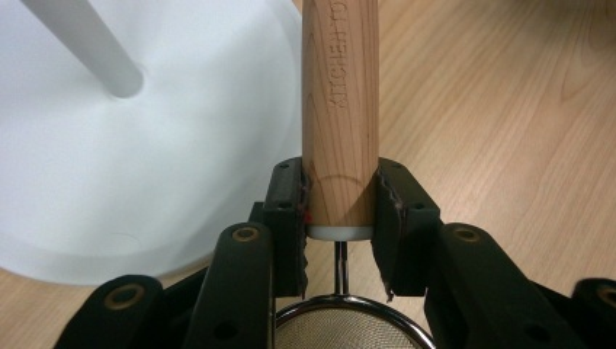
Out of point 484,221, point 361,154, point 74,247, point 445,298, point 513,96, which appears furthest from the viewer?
point 513,96

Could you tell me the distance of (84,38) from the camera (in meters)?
0.132

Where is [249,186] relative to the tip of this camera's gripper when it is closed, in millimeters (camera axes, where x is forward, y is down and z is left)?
(48, 4, 40)

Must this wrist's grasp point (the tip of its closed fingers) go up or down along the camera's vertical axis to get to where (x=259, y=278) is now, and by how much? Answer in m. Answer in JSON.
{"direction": "down", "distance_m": 0.018}

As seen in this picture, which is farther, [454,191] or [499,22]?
[499,22]

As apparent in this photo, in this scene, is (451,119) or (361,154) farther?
(451,119)

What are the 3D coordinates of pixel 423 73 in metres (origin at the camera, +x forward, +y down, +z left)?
(0.193, -0.062, -0.071)

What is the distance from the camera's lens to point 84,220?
6.03 inches

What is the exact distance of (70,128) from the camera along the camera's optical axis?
0.544 feet

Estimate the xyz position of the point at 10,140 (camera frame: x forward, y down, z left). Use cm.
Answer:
(16.3, -1.8, 15.4)

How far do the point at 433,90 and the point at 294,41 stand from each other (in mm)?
89

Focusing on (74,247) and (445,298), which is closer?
(445,298)

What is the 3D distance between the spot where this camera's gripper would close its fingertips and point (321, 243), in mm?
63

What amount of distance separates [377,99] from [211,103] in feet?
0.348

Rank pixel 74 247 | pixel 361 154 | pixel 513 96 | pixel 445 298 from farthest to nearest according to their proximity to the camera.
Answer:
1. pixel 513 96
2. pixel 74 247
3. pixel 361 154
4. pixel 445 298

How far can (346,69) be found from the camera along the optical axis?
92mm

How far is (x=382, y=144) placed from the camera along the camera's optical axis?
0.590 ft

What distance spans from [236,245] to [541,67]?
22.4cm

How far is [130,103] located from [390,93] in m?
0.147

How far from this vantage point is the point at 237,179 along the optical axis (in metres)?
0.161

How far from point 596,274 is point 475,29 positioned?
0.517 ft

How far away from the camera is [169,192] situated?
0.520ft

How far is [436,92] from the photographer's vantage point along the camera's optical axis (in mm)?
190

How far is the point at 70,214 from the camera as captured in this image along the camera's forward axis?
0.154m

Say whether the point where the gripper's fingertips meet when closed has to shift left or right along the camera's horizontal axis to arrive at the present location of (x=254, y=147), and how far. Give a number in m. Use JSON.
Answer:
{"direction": "left", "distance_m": 0.038}

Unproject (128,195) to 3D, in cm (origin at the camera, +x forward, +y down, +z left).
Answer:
(15.7, 1.0, 9.0)

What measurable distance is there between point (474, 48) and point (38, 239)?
264 millimetres
